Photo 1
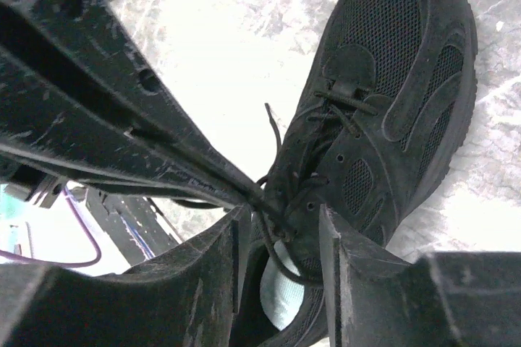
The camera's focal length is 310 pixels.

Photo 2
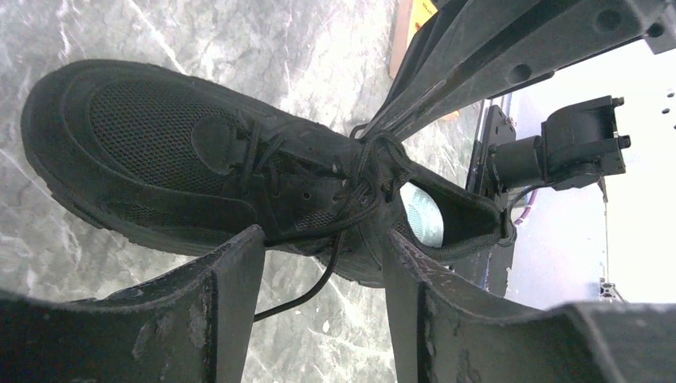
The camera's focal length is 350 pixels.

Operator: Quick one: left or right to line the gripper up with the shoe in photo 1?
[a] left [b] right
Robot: b
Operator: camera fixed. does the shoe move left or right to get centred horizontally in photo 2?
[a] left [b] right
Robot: b
